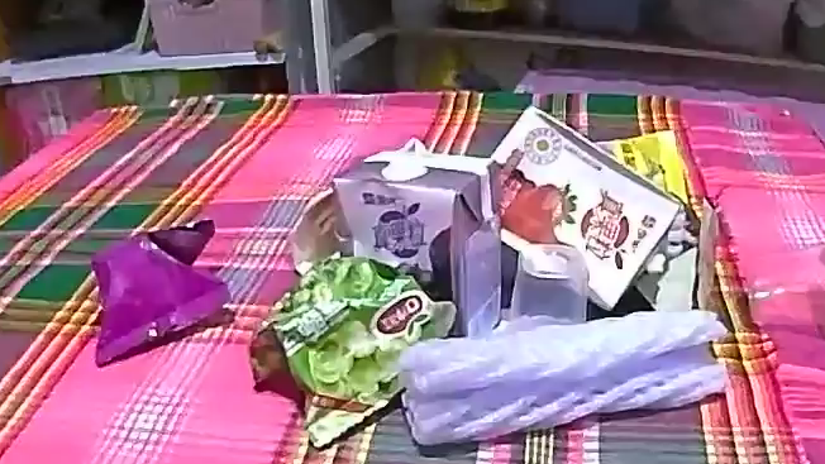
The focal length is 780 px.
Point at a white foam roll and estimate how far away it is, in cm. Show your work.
Position in the image: (561, 377)
Edges: (402, 400), (713, 344)
Size in pixels = √((713 − 402)² + (400 − 344)²) = 316 px
True size ≈ 11.0 cm
Depth = focal length × true size ÷ size in pixels = 780 × 11.0 ÷ 316 = 27.2 cm
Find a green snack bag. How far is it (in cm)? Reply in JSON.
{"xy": [344, 339], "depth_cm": 26.3}
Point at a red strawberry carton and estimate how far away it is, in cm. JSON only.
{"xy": [587, 213], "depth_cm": 29.9}
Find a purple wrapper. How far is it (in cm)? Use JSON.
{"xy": [153, 291], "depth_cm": 30.3}
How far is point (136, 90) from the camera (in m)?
1.210
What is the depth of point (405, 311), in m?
0.262
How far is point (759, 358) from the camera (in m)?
0.297
